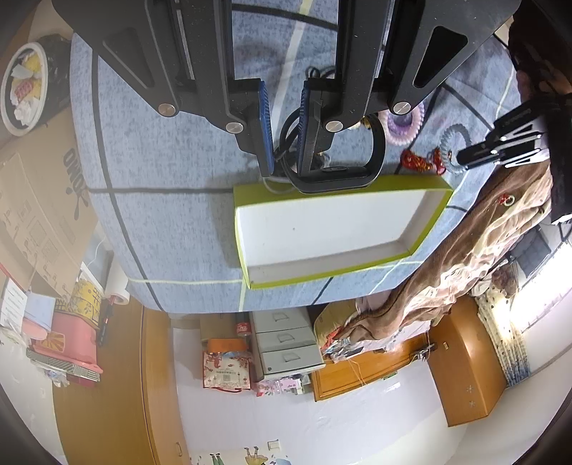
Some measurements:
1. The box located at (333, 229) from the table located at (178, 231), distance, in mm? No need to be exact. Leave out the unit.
188
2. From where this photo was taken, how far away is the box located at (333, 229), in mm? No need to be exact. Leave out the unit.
278
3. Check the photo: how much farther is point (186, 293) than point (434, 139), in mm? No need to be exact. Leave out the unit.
112
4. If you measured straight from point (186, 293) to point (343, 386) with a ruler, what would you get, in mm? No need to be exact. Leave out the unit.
1733
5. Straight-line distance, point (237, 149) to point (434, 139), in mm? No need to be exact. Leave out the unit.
225
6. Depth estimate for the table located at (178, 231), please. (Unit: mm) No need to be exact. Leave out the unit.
224
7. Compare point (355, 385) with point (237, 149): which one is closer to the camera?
point (237, 149)
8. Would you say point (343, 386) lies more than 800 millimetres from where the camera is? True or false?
true
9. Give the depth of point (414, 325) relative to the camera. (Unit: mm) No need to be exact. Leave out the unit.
1577
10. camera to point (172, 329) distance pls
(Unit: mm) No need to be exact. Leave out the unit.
1445
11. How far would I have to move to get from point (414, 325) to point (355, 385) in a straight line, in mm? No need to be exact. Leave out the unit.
740
